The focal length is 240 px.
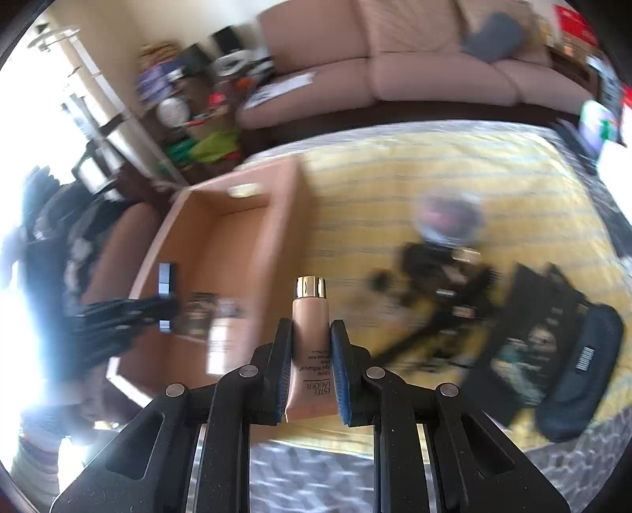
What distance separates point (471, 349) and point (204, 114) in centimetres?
152.6

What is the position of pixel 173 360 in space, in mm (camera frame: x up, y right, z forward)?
(-154, -213, 313)

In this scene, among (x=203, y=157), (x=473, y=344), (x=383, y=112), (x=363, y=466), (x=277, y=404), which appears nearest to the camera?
(x=277, y=404)

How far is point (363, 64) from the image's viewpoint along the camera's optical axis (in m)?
0.868

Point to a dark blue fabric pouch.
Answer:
[581,371]

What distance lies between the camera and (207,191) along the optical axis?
40.1 cm

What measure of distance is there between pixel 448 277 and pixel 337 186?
9.40 inches

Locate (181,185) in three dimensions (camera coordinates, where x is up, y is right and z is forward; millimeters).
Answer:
(419, -699, 1149)

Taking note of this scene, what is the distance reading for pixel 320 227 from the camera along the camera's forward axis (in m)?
0.353

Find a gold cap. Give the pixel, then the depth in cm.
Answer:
[311,287], 12.1 cm

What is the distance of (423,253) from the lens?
9.73 inches

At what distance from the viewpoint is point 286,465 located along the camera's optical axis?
194 millimetres

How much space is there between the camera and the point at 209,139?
3.633 feet

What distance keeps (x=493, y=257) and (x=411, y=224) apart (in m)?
0.120

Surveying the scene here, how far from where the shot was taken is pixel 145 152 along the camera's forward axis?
1.256 metres

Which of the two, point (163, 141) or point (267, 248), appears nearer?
point (267, 248)

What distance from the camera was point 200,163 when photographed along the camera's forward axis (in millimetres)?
1361

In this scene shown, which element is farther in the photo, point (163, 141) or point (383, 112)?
point (163, 141)

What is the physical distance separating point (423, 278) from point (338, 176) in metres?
0.246
